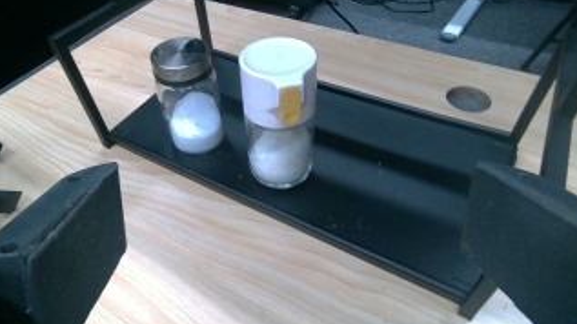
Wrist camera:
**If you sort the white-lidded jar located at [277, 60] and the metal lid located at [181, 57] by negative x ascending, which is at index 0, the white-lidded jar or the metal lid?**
The white-lidded jar.

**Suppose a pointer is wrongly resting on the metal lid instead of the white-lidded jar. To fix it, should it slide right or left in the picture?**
Right.

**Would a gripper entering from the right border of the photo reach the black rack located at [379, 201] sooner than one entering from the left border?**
Yes.

